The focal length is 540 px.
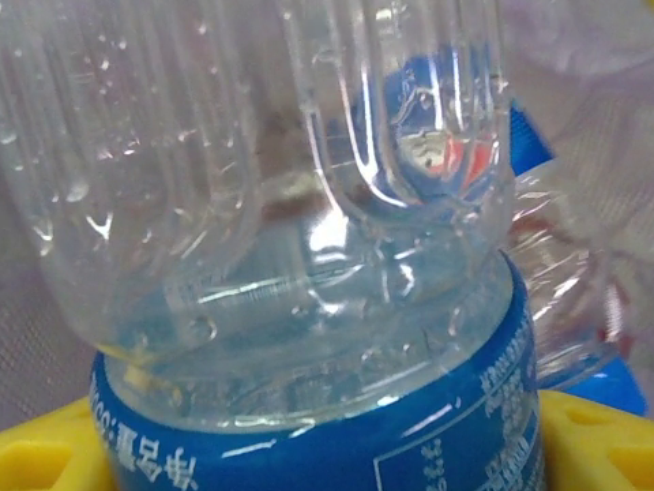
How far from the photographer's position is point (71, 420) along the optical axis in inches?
3.10

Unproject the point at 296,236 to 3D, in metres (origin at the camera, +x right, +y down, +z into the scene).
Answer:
(-0.004, -0.001, 0.067)

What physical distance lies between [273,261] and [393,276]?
15mm

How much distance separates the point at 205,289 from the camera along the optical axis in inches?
2.60

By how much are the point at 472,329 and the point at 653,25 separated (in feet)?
0.523

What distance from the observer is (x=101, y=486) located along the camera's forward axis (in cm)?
6.5

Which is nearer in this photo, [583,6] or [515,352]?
[515,352]

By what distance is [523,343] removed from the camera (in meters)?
0.066

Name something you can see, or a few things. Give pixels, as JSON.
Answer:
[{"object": "clear plastic bottle", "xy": [296, 161]}]

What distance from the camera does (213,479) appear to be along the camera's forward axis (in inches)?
2.13

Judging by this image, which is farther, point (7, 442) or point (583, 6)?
point (583, 6)

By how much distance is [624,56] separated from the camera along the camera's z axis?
17.3 cm

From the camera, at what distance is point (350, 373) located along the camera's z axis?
5.9cm

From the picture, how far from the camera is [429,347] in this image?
0.200ft

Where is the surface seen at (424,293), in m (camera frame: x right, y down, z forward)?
(0.012, 0.006, 0.064)

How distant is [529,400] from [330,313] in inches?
1.10

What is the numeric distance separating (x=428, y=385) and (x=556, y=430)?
0.097 feet
